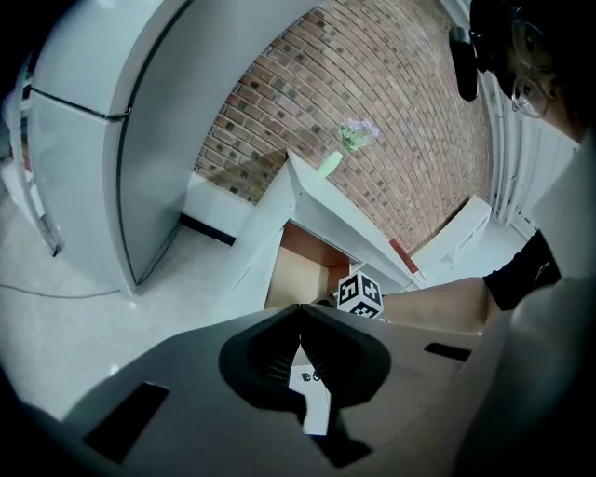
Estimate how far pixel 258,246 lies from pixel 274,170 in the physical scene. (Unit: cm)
55.9 cm.
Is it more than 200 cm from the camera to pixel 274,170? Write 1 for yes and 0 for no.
0
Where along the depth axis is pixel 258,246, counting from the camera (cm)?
38.7 cm.
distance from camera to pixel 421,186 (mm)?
940 mm.
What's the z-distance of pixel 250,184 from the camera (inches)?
31.5 in.
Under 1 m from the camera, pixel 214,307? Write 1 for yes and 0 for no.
1
